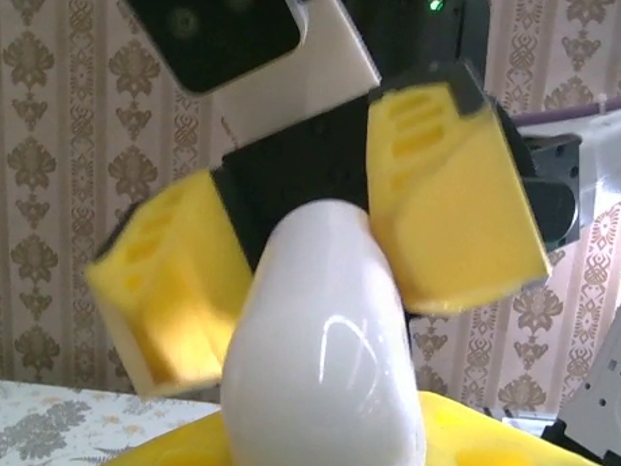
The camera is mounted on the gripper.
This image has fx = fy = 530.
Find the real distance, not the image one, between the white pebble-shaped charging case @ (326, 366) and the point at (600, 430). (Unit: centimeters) Around 41.7 centimeters.
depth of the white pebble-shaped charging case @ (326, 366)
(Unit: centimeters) Around 5.2 centimeters.
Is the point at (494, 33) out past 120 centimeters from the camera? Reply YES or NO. NO.
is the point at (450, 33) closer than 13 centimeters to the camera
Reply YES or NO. NO.
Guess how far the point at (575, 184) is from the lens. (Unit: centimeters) Around 27.1 centimeters.
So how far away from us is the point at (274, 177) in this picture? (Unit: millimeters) Around 158 millimeters.
